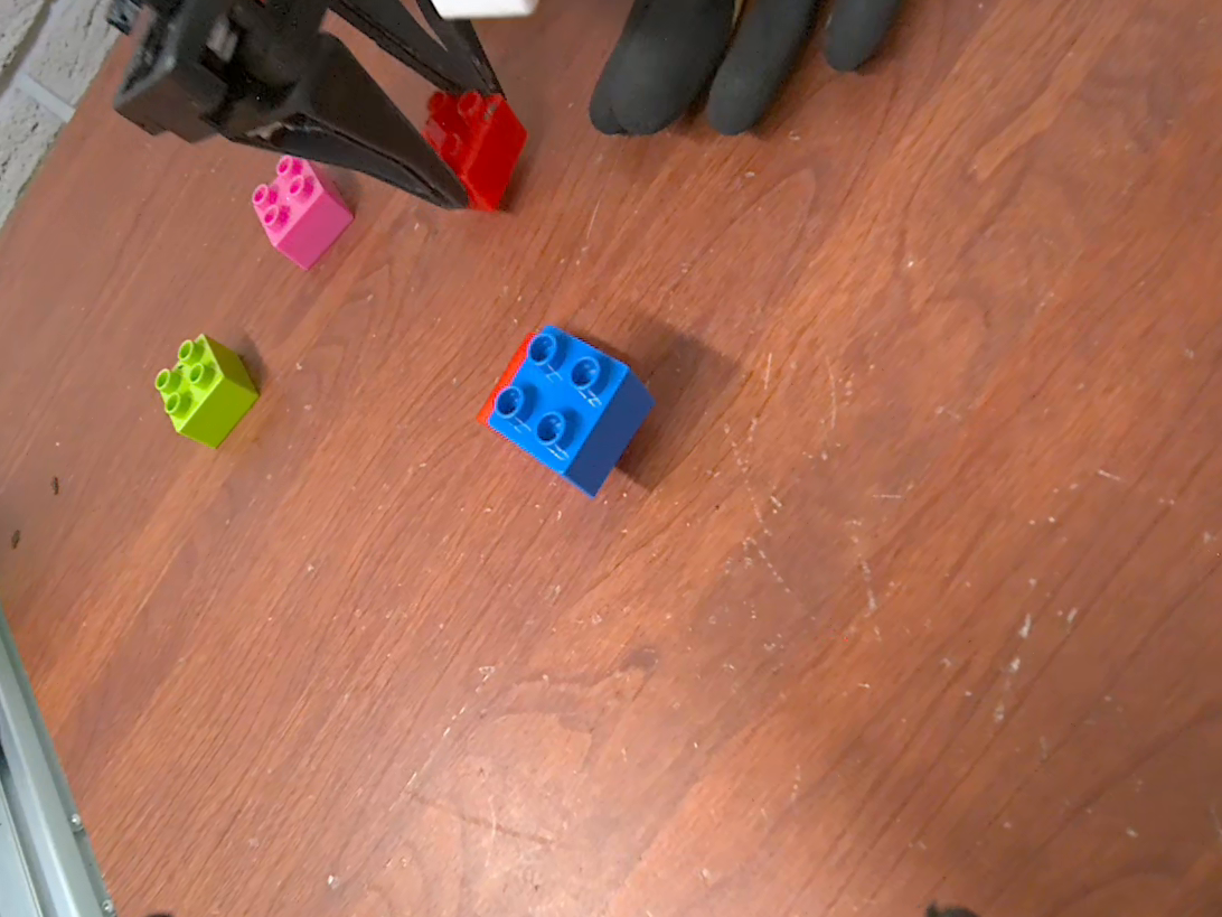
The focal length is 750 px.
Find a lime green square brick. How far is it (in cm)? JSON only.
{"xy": [206, 389], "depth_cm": 31.1}
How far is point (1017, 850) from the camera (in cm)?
15.9
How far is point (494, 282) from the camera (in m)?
0.271
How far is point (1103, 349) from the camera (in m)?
0.174
